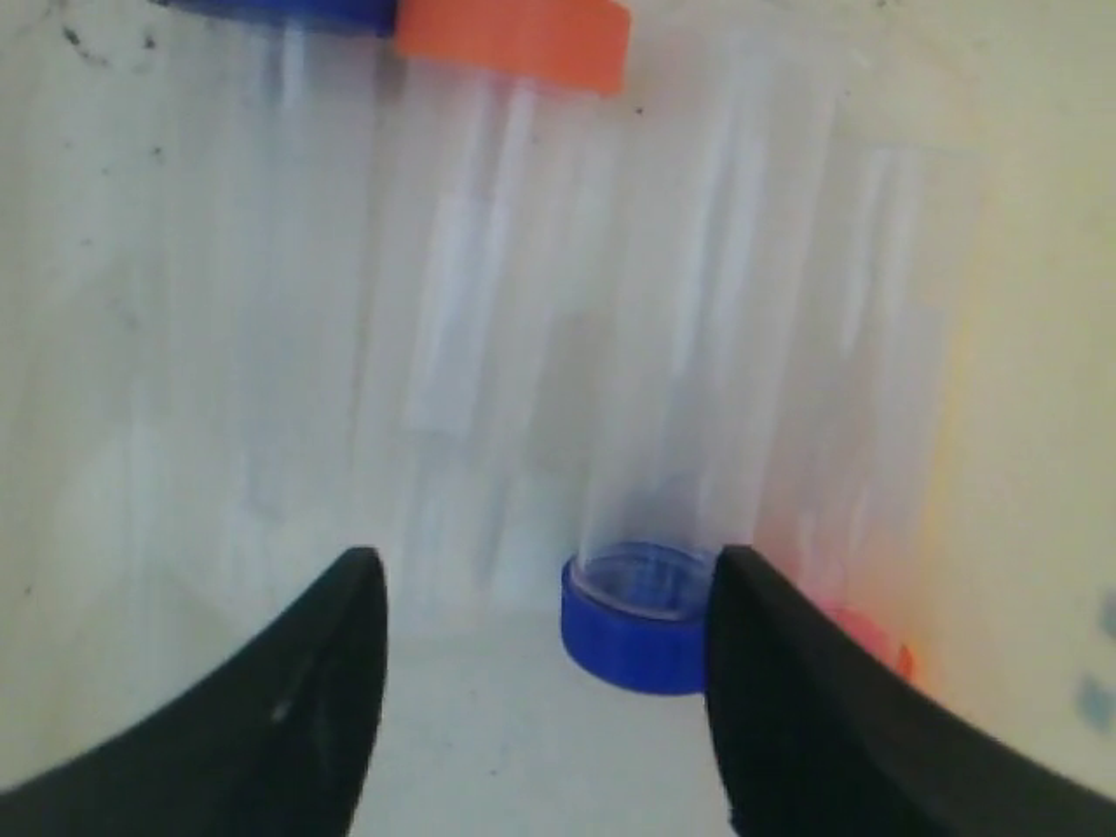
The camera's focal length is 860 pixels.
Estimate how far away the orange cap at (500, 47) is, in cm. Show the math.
Physical span ≈ 3.5 cm
Edges: (396, 47), (626, 47)
Span in the image = 626 - 396 = 230 px
Distance = focal length * physical span / span in the image = 860 * 3.5 / 230 = 13.1 cm
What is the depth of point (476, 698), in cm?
17.6
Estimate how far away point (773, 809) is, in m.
0.092
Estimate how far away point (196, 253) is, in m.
0.150
